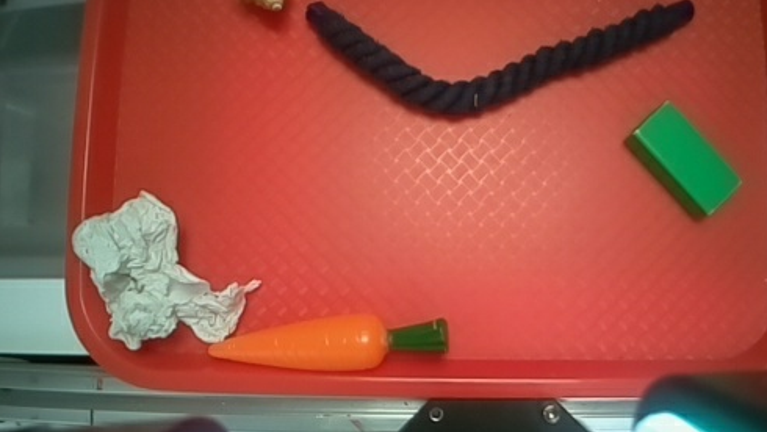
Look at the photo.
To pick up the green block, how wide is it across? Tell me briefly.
Around 32 millimetres across.

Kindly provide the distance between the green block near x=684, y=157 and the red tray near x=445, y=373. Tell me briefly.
About 172 millimetres.

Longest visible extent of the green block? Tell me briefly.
It's 62 millimetres long.

